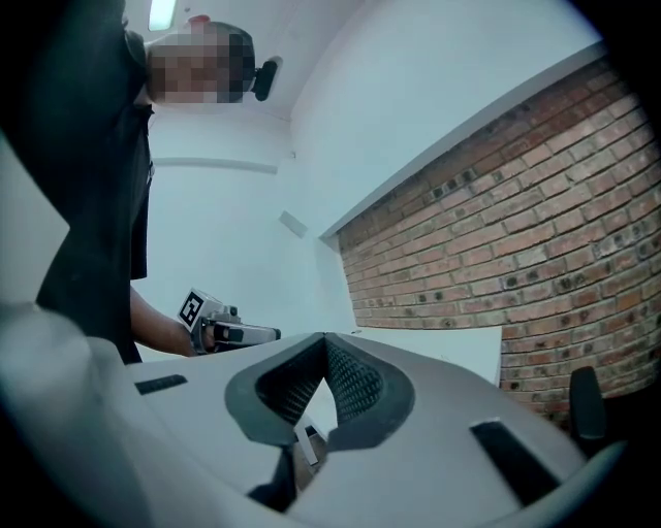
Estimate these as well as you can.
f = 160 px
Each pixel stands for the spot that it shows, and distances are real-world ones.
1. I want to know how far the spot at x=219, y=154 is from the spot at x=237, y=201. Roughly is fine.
506 millimetres
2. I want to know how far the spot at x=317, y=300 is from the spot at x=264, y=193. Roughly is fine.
965 millimetres
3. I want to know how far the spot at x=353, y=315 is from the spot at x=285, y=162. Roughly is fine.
1355 millimetres
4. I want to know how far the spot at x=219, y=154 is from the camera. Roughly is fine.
1038 millimetres
